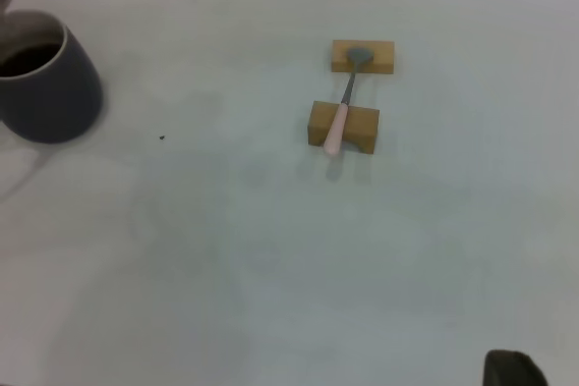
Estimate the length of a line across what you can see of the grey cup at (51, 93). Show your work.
Real span ≈ 10.5 cm
Edges: (51, 15), (51, 143)
Span in pixels = 143 - 15 = 128 px
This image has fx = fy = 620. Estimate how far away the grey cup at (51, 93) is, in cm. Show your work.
Depth = focal length · real span / span in pixels = 620 · 10.5 / 128 = 50.9 cm
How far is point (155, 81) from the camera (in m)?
0.588
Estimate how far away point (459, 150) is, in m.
0.554
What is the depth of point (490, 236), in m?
0.511
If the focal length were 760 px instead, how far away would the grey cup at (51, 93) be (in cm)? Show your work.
Depth = focal length · real span / span in pixels = 760 · 10.5 / 128 = 62.3 cm
